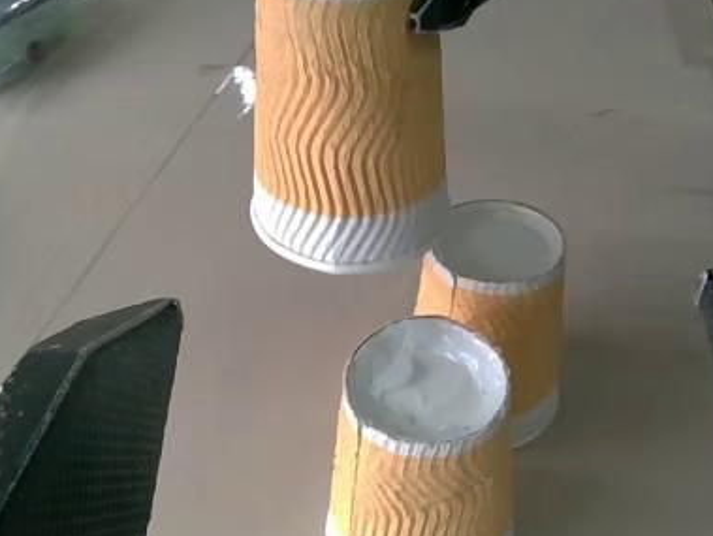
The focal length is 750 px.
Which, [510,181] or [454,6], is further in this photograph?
[510,181]

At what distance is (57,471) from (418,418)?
0.166 m

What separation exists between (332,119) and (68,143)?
0.332m

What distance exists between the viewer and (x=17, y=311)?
0.372 metres

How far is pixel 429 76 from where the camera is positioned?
23.1 centimetres

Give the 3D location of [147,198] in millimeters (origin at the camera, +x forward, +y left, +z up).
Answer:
(448, 124, 42)

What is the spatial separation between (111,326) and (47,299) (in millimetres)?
325

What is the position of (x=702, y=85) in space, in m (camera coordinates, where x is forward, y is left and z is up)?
(0.538, -0.253, 0.134)

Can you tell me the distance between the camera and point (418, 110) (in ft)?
0.760

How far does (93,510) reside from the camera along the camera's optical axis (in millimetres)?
71

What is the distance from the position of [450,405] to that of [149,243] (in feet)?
0.792

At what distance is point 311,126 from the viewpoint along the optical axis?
0.744ft

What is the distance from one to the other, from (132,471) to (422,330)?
0.559ft

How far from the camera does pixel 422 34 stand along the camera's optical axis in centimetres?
21.8

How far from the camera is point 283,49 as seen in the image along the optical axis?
8.64 inches

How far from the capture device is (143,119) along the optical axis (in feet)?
1.709

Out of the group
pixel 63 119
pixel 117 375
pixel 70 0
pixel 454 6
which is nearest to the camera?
pixel 117 375

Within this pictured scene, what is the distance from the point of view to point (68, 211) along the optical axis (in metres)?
0.439

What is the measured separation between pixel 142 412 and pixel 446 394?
15.6 centimetres

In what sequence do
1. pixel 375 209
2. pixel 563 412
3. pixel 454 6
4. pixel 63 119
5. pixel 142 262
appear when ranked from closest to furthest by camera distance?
1. pixel 454 6
2. pixel 375 209
3. pixel 563 412
4. pixel 142 262
5. pixel 63 119

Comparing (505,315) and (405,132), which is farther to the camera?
(505,315)

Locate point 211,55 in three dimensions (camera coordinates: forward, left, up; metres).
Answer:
(0.597, 0.115, 0.170)

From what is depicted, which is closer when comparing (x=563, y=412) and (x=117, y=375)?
(x=117, y=375)
